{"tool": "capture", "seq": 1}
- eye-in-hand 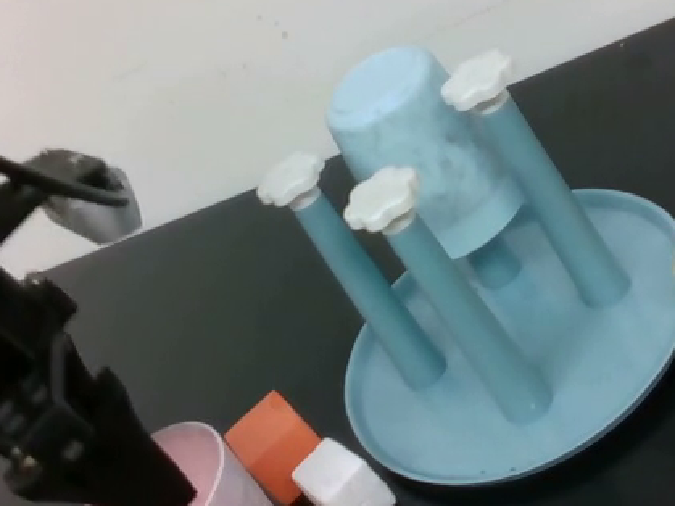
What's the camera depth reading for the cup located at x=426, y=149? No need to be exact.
38 centimetres
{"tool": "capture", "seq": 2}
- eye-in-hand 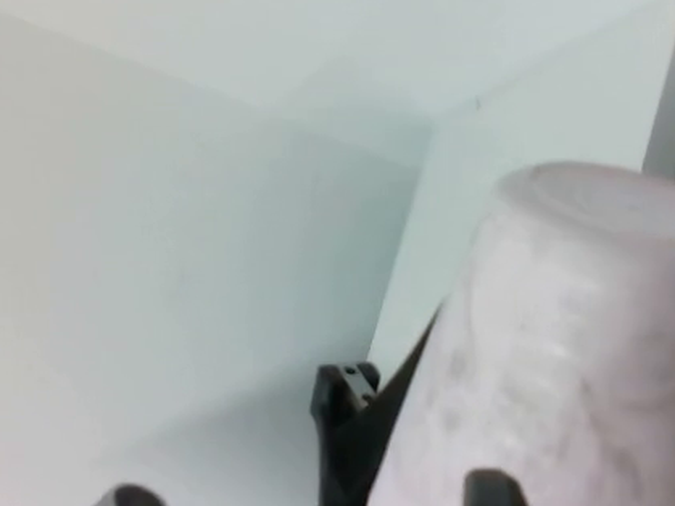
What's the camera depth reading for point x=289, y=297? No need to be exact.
143 centimetres
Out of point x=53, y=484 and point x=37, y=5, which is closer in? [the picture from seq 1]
point x=53, y=484
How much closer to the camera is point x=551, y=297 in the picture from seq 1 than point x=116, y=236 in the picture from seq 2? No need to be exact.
92 centimetres
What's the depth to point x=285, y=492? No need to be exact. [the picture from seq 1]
45 centimetres
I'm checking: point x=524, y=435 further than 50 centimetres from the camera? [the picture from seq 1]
no
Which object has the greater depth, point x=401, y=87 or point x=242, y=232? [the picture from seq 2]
point x=242, y=232
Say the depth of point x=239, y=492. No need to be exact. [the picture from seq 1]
38 centimetres
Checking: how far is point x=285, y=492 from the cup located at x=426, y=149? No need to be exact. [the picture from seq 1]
18 centimetres
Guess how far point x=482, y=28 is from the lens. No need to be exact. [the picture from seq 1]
61 centimetres
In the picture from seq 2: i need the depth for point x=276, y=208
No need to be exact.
143 centimetres
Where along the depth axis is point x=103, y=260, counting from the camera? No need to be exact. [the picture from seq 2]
136 centimetres
